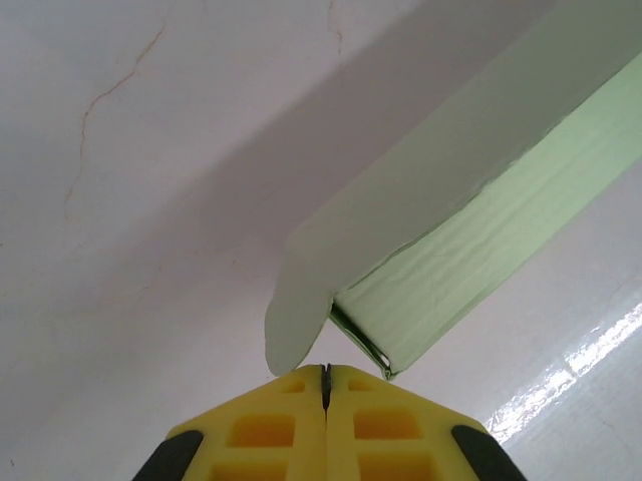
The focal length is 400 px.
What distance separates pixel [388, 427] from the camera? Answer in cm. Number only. 7.2
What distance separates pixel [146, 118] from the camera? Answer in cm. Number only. 23.2
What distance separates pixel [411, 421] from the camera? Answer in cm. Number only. 6.9
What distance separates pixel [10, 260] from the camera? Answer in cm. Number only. 22.9
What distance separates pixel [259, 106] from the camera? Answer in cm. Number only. 22.7
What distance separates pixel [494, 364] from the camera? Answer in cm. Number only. 20.2
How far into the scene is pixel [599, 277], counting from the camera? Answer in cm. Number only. 20.2
